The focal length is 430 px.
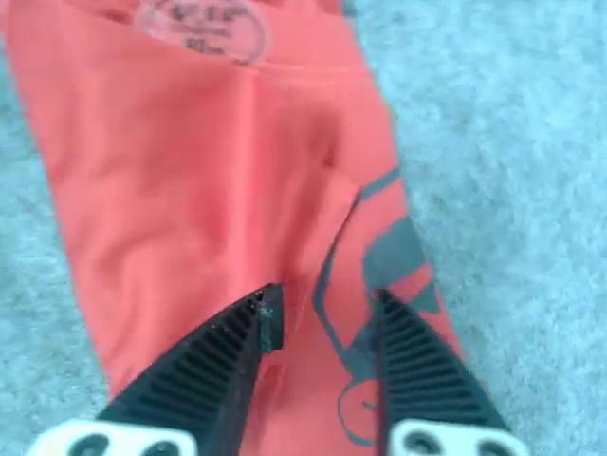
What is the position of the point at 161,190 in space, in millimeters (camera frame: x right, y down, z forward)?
(-49, -12, 140)

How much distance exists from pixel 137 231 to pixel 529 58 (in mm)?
163

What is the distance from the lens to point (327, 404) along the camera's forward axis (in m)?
0.159

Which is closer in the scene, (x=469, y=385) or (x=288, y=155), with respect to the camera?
(x=469, y=385)

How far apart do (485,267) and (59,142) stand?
16.6cm

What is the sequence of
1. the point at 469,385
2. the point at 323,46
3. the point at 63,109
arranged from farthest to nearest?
the point at 323,46 → the point at 63,109 → the point at 469,385

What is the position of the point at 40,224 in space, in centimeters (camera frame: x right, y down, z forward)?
(-9.1, -0.1, 14.3)

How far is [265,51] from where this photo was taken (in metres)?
0.149

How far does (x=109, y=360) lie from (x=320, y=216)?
0.088 meters

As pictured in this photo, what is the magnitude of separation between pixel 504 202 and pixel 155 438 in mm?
159

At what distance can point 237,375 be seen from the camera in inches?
3.67

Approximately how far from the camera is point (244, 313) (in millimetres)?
116

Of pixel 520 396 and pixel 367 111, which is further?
pixel 520 396

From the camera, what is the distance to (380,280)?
0.530 ft

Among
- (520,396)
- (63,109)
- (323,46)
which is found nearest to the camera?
(63,109)

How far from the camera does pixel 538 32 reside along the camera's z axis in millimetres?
171

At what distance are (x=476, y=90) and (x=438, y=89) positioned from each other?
16 millimetres

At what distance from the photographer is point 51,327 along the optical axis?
5.85 inches

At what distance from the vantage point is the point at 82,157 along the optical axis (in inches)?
5.26

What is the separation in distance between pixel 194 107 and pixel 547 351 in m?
0.183

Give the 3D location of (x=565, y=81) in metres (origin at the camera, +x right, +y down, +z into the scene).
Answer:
(0.104, -0.061, 0.177)

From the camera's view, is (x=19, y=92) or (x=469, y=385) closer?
(x=469, y=385)

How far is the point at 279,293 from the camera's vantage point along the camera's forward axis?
0.130m
